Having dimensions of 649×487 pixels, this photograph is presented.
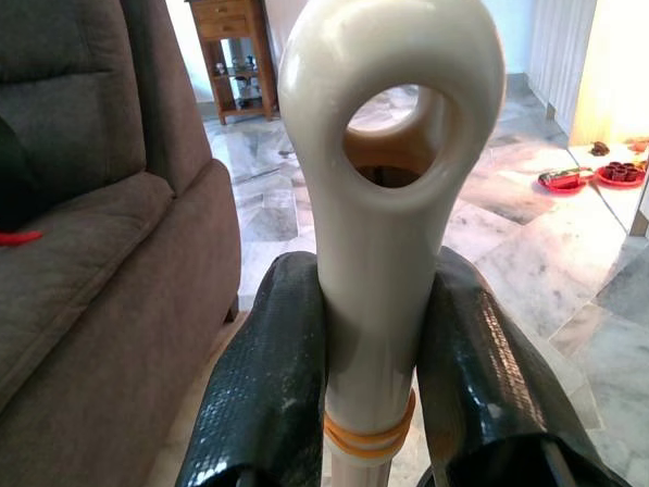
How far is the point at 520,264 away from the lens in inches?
48.86

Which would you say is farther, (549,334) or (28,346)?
(549,334)

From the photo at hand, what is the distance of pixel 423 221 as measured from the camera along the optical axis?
6.5cm

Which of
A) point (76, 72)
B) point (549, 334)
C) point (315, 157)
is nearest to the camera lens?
point (315, 157)

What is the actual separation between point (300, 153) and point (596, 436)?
3.214 feet

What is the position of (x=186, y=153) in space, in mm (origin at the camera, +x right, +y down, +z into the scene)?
(-279, -182, 900)

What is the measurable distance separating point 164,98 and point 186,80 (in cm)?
8.0

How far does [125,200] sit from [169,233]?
93 millimetres

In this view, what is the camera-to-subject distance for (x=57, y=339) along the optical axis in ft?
1.76

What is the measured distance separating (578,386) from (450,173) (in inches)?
40.37

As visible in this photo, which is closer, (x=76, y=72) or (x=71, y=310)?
(x=71, y=310)

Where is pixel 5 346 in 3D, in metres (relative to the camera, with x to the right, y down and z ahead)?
(-0.342, 0.110, 0.482)

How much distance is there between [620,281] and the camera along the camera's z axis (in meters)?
1.13

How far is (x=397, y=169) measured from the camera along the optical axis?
7.5 centimetres

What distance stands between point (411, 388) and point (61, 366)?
563 mm

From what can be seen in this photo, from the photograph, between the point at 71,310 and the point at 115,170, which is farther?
the point at 115,170

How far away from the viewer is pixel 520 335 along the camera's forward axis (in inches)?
2.73

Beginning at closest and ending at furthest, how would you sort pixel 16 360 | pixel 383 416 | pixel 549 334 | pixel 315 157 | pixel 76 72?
pixel 315 157 → pixel 383 416 → pixel 16 360 → pixel 76 72 → pixel 549 334

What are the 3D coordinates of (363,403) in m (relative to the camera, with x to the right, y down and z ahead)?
(0.008, 0.035, 0.095)

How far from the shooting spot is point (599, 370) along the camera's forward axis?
924 mm

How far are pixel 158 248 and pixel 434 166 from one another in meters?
0.80

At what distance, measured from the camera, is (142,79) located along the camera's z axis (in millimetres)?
836

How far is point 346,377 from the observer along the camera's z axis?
0.294ft
